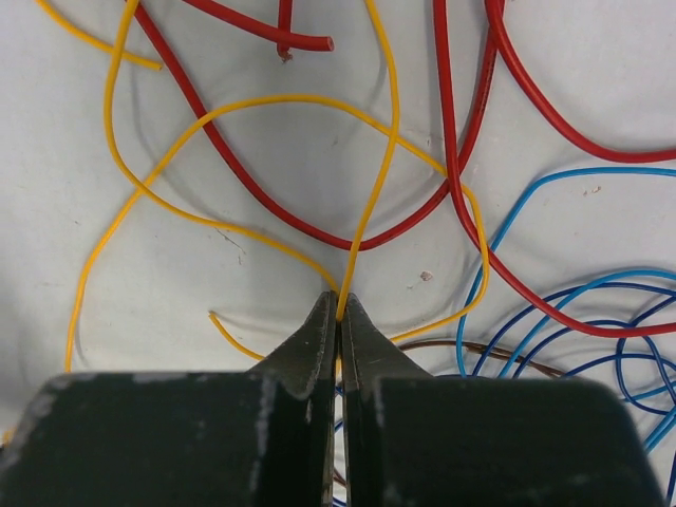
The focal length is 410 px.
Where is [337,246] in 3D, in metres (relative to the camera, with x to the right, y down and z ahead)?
(-0.002, -0.003, 0.137)

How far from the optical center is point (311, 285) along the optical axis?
0.488ft

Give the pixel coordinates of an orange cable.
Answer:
(356, 239)

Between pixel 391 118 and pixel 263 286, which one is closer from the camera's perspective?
pixel 391 118

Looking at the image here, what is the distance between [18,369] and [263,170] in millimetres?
136

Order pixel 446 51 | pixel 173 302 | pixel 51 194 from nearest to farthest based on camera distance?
pixel 446 51 < pixel 51 194 < pixel 173 302

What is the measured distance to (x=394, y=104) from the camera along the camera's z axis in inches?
4.67

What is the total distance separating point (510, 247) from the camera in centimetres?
14.2

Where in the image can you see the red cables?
(442,85)

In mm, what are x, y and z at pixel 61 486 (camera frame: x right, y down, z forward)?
(-20, 17, 29)

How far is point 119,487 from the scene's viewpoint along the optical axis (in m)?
0.029

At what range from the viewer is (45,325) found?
15.6cm

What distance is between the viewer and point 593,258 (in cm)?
14.4

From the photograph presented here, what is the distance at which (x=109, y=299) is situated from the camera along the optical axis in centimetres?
15.1

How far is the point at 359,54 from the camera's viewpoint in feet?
0.372

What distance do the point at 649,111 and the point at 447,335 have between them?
0.097m

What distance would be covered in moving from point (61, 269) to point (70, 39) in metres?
0.077

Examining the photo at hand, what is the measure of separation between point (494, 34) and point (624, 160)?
58mm
